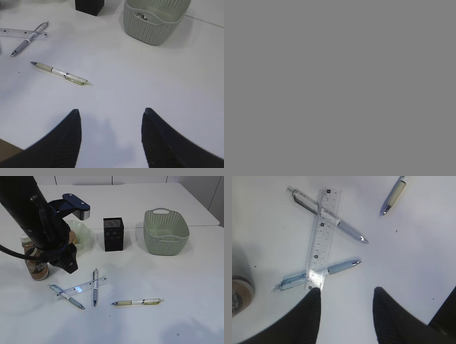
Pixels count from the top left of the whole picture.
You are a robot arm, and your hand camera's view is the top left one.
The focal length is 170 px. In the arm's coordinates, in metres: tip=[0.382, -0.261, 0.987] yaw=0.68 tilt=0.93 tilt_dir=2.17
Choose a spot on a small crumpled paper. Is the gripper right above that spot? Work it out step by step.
Small crumpled paper: at (142, 15)
Spot straight below the gripper: (95, 149)
Offset right in the image ≈ 0.101 m
Offset up in the image ≈ 0.298 m
Image right, in the arm's axes = (cos(yaw), sin(yaw)) = (cos(0.68), sin(0.68)) = (0.778, 0.629)
Image up, in the arm's axes = (-sin(yaw), cos(yaw)) = (-0.629, 0.778)
Move = offset right × image right + offset up × image up = 0.101 × (0.778, 0.629) + 0.298 × (-0.629, 0.778) = (-0.109, 0.295) m
Target = tip + move = (0.382, -0.261) + (-0.109, 0.295) = (0.273, 0.034) m
Length of the move = √((-0.109)² + 0.295²) = 0.314 m
Lined up (within 0.02 m)? 0.314 ≥ 0.02, so no
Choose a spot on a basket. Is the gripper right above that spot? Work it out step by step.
Basket: at (153, 21)
Spot straight below the gripper: (95, 149)
Offset right in the image ≈ 0.130 m
Offset up in the image ≈ 0.283 m
Image right, in the arm's axes = (cos(yaw), sin(yaw)) = (cos(0.68), sin(0.68)) = (0.778, 0.629)
Image up, in the arm's axes = (-sin(yaw), cos(yaw)) = (-0.629, 0.778)
Move = offset right × image right + offset up × image up = 0.130 × (0.778, 0.629) + 0.283 × (-0.629, 0.778) = (-0.077, 0.302) m
Target = tip + move = (0.382, -0.261) + (-0.077, 0.302) = (0.305, 0.041) m
Length of the move = √((-0.077)² + 0.302²) = 0.312 m
Lined up (within 0.02 m)? 0.312 ≥ 0.02, so no
